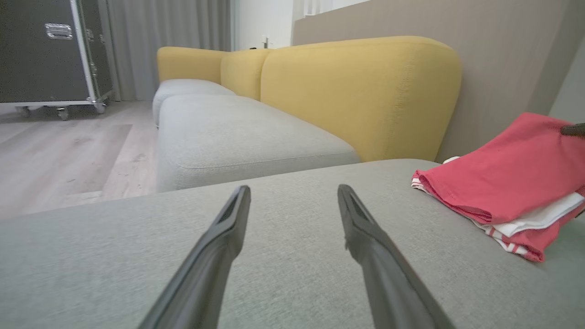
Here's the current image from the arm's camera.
(1) Tell me how far into the scene the yellow backrest located at x=365, y=92 sits, measured from the camera. Measure in inches.
Solution: Roughly 27.7 inches.
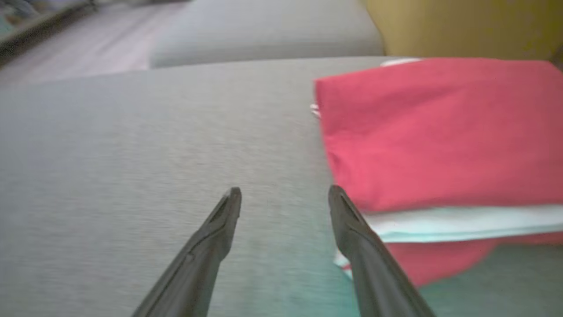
(2) Tell me how far into the scene the garment located at x=440, y=132 sits, measured from the camera. Measure in inches.
Solution: Roughly 5.4 inches.
